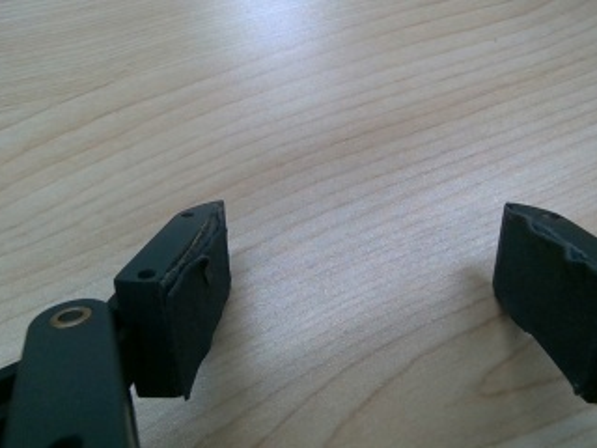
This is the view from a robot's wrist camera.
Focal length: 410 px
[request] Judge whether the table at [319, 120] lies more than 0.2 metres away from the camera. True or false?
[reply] False.
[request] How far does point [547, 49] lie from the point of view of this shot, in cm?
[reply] ~14.0 centimetres.
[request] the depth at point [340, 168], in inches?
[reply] ~4.8 inches.
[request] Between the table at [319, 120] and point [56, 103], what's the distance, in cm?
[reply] ~8.8 centimetres.
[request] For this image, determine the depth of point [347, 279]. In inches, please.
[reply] ~4.1 inches.
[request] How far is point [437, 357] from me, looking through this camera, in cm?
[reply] ~9.5 centimetres.
